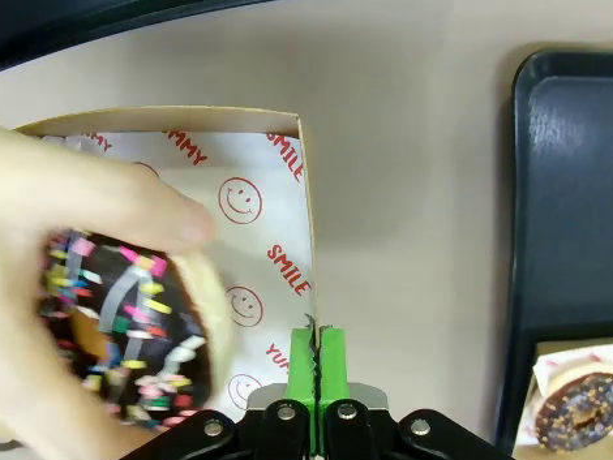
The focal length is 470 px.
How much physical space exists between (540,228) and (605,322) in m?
0.112

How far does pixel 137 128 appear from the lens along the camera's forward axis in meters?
0.167

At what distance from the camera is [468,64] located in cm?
29.6

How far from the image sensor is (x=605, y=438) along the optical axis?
1.170 ft

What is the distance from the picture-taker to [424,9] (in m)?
0.288

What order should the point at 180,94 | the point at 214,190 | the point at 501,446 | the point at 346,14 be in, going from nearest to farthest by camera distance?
the point at 214,190, the point at 346,14, the point at 180,94, the point at 501,446

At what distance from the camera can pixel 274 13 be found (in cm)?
30.4

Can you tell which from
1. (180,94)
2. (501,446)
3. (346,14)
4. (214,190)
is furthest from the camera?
(501,446)

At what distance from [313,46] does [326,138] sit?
6.6cm

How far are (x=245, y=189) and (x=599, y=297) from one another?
0.316 metres

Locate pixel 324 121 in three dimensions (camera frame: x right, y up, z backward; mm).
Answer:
(12, 76, -325)

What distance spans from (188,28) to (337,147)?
0.460ft

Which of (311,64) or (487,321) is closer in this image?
(311,64)

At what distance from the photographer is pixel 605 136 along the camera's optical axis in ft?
0.951

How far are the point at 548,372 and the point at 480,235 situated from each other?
12.4 cm

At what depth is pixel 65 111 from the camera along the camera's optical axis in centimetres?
35.3

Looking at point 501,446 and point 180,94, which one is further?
point 501,446

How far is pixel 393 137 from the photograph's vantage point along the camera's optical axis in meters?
0.322

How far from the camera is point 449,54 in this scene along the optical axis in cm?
29.5

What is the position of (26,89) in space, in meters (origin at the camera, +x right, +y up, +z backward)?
(-0.244, 0.122, -0.350)

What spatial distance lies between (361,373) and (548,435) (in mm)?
179

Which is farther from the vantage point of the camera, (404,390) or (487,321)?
(404,390)

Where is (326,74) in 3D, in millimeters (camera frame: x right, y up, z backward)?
(14, 107, -314)
